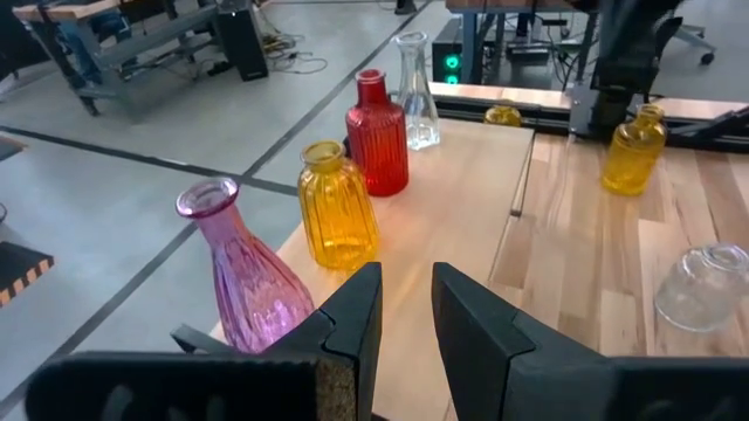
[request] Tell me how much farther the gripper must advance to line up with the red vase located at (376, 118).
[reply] 27.3 centimeters.
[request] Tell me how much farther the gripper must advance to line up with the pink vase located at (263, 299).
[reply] 11.6 centimeters.
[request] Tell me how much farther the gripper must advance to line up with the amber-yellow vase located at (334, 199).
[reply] 18.9 centimeters.
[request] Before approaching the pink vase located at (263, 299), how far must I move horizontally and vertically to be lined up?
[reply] Left 8.4 centimeters, down 8.1 centimeters.
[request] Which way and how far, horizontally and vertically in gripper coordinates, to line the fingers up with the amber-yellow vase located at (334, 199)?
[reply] Left 4.5 centimeters, down 3.6 centimeters.
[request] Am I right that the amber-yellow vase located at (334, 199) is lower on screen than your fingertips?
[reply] No.
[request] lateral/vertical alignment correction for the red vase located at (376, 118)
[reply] Left 1.2 centimeters, up 1.8 centimeters.
